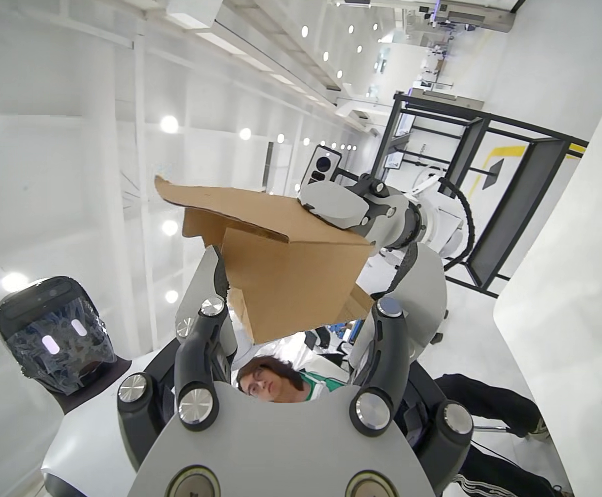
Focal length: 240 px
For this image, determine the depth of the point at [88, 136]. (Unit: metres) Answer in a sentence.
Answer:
The point at [88, 136] is at a depth of 2.21 meters.
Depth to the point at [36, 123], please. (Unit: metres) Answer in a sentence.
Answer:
Along the camera's viewing axis, the point at [36, 123] is 1.84 meters out.
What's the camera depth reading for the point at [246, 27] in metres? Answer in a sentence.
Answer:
In camera coordinates, the point at [246, 27] has a depth of 3.40 meters.
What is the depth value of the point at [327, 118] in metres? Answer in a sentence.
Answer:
The point at [327, 118] lies at roughly 5.93 meters from the camera.
